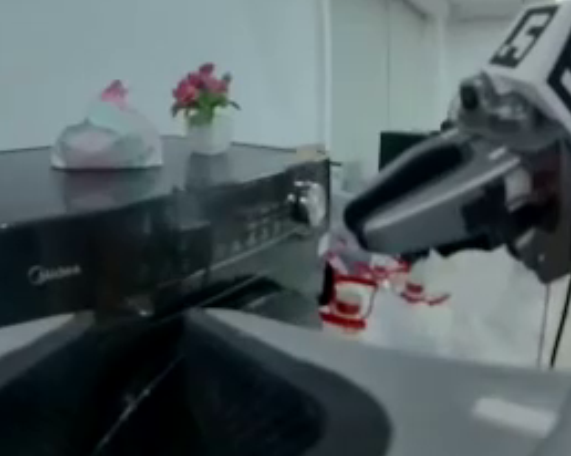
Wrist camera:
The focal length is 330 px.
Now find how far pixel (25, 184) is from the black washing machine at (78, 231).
135 mm
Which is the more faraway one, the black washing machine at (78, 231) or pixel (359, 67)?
pixel (359, 67)
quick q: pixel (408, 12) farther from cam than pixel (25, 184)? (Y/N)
Y
